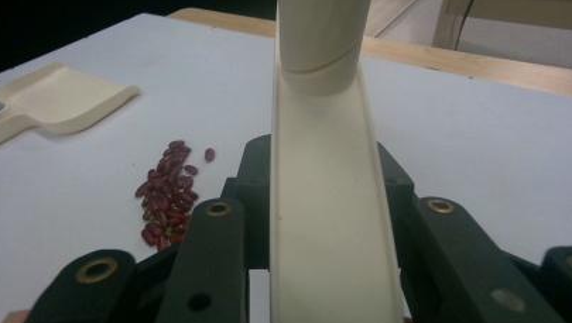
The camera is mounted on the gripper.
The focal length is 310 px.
depth at point column 428, row 162: 25.5cm
estimated depth of point column 263, row 185: 8.2cm
point column 221, row 174 distance from viewpoint: 26.9cm
front-most of point column 205, row 148, point column 334, row 158: Point column 334, row 158
point column 406, row 261 depth estimate: 7.7cm
point column 112, row 192 camera distance: 26.6cm
straight-line distance point column 112, row 192 to point column 221, row 174: 9.5cm
